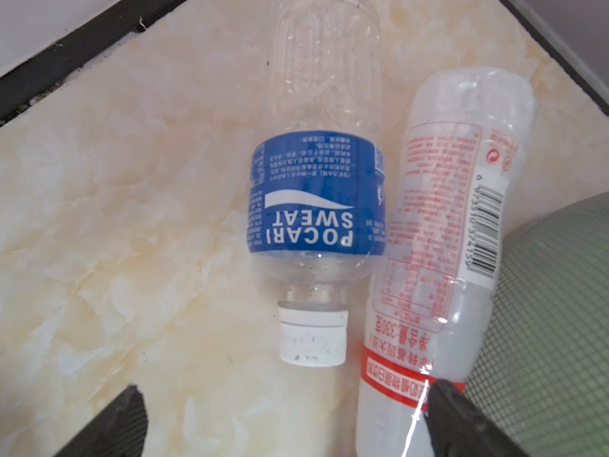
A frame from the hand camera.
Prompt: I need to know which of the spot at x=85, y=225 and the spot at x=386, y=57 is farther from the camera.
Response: the spot at x=386, y=57

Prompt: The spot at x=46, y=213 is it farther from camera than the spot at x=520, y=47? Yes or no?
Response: no

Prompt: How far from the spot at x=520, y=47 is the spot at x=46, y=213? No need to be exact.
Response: 314 mm

